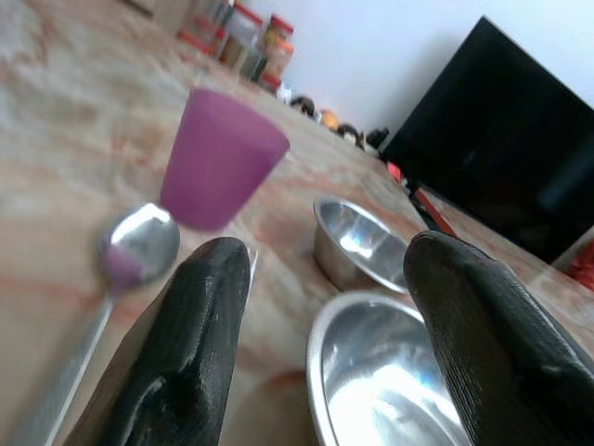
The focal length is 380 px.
[request] How far from the camera would you say the spot at (370,179) is? No need to be exact. Spell it out.
[reply] seventy-one centimetres
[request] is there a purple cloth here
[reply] no
[request] From this vantage point, how far off is the spoon seen at (122,269)? No need to be exact. Spell it out.
[reply] eighteen centimetres
[request] Can you tell how far the spot at (45,209) is from the camera? No need to be exact. Spell it out.
[reply] twenty-one centimetres
